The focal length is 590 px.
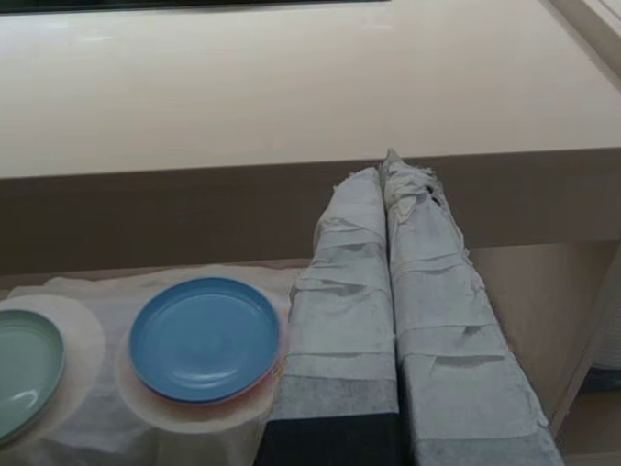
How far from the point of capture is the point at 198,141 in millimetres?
409

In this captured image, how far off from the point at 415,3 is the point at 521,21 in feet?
0.344

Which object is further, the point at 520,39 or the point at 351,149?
the point at 520,39

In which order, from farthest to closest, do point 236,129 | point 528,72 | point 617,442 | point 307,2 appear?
point 617,442, point 307,2, point 528,72, point 236,129

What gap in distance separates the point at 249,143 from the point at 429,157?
12.3 centimetres

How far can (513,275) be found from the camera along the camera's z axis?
2.408 feet

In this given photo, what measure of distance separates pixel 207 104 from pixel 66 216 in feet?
0.425

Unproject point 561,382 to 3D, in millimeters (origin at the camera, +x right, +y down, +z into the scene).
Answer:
(275, 164, 636)

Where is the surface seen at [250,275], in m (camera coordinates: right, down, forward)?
(-0.085, 0.062, 0.866)

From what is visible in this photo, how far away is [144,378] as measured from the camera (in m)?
0.731

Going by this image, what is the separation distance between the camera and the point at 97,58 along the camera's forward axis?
0.508 metres

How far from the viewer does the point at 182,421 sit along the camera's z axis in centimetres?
70.7

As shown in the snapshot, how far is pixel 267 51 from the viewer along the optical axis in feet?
1.662

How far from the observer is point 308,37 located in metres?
0.527

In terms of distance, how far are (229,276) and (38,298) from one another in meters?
0.263

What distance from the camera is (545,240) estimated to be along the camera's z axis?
1.508ft

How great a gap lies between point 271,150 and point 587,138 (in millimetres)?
220

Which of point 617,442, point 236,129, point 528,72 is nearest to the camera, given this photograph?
point 236,129

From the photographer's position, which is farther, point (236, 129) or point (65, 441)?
point (65, 441)

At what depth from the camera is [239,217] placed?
1.363ft

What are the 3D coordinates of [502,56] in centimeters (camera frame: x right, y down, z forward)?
(16.4, -15.1, 49.1)

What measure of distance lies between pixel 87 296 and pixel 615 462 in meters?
0.760
